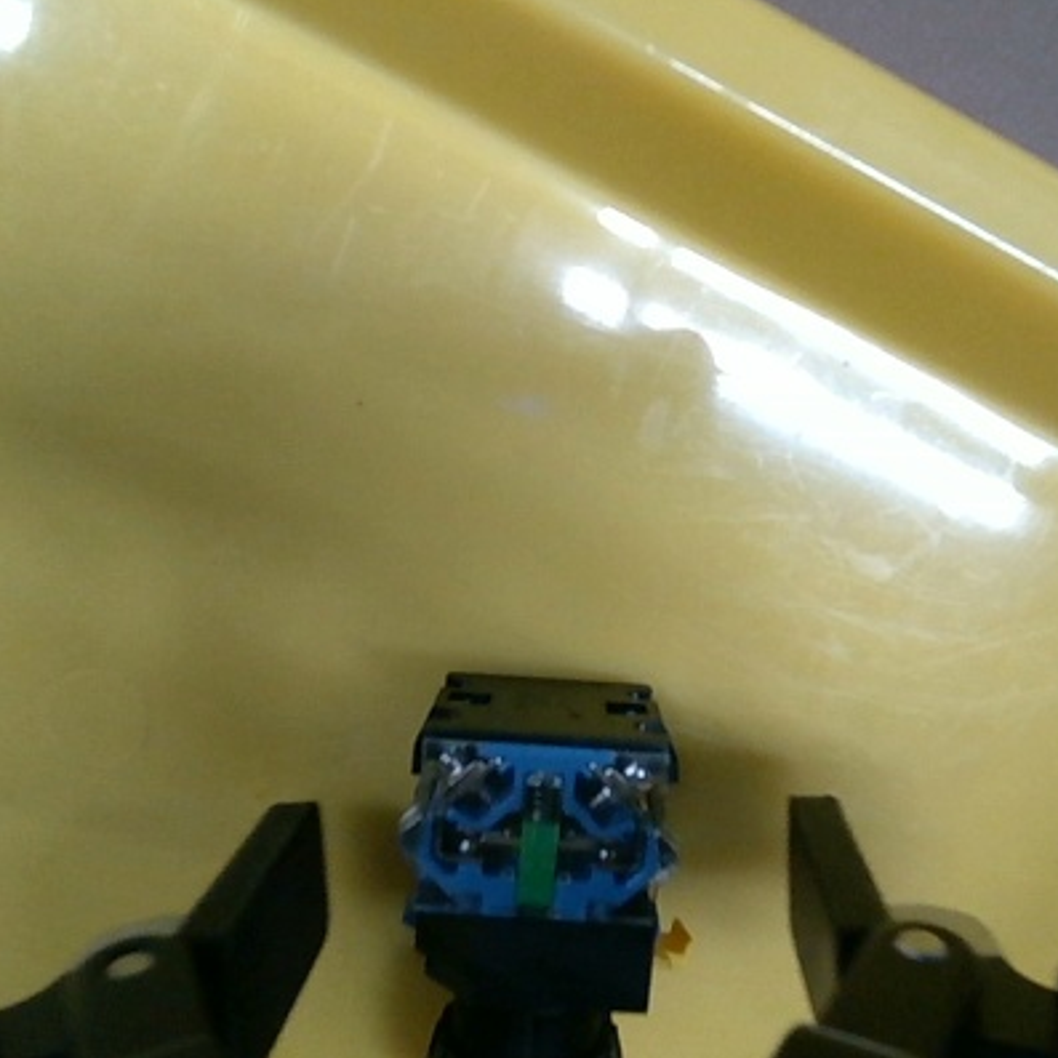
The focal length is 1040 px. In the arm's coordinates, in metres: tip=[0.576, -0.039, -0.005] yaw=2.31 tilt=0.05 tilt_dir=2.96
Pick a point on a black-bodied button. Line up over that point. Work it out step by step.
Black-bodied button: pixel (536, 867)
Where the gripper would land: (556, 859)
Offset right in the picture ~ -0.001 m
Offset up in the picture ~ 0.012 m
Picture right, in the arm's axes = (cos(yaw), sin(yaw)) = (cos(2.31), sin(2.31)) = (-0.674, 0.739)
Picture up, in the arm's axes = (-sin(yaw), cos(yaw)) = (-0.739, -0.674)
Move = offset right * picture right + offset up * picture up = -0.001 * (-0.674, 0.739) + 0.012 * (-0.739, -0.674) = (-0.008, -0.009) m
New position = tip + move = (0.576, -0.039) + (-0.008, -0.009) = (0.568, -0.048) m
Length of the move = sqrt((-0.008)**2 + (-0.009)**2) = 0.012 m
Lined up before the move (within 0.02 m)? 0.012 < 0.02, so yes
